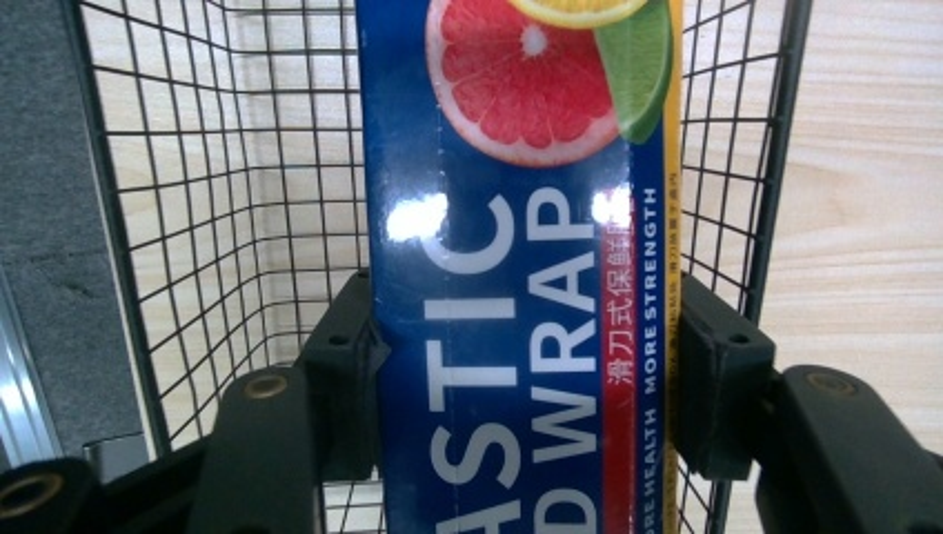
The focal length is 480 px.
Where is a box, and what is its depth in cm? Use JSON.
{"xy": [521, 105], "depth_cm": 7.0}
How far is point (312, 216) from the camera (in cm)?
18.2
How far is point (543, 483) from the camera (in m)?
0.08
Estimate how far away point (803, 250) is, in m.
0.20
